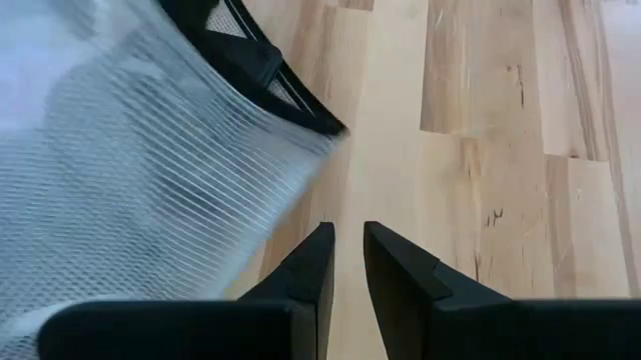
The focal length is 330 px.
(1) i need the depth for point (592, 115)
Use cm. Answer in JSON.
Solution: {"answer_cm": 23.7}
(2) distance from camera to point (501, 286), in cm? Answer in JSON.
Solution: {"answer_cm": 19.6}
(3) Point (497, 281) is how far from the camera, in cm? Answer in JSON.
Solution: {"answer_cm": 19.7}
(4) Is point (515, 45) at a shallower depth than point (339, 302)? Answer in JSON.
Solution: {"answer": false}
